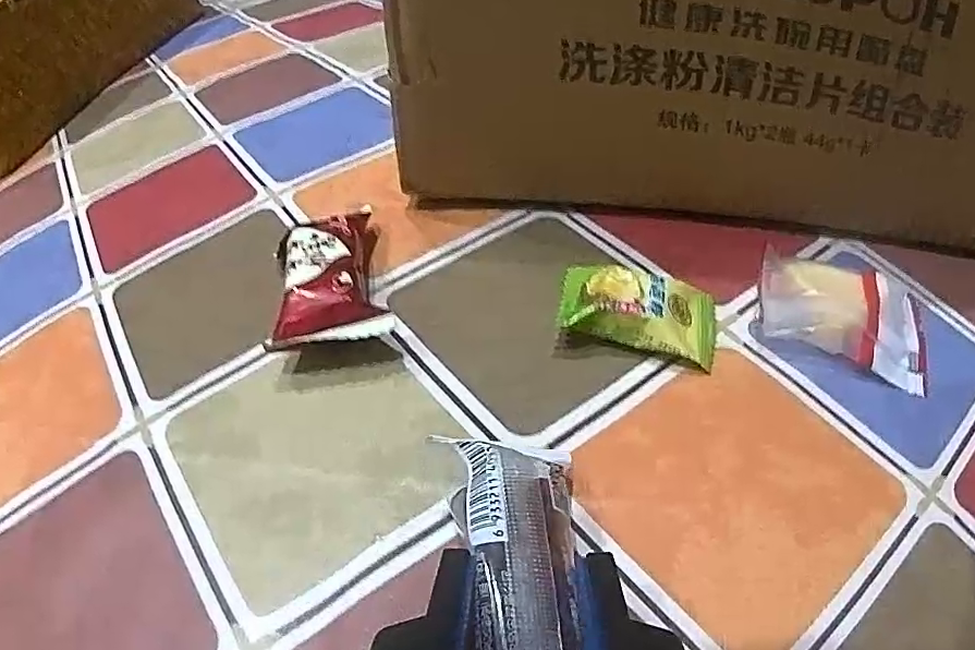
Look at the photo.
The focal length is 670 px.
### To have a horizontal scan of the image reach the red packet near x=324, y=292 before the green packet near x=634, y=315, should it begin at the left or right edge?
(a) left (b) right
(a)

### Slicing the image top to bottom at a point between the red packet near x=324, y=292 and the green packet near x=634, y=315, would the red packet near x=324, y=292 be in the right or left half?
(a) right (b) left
(b)

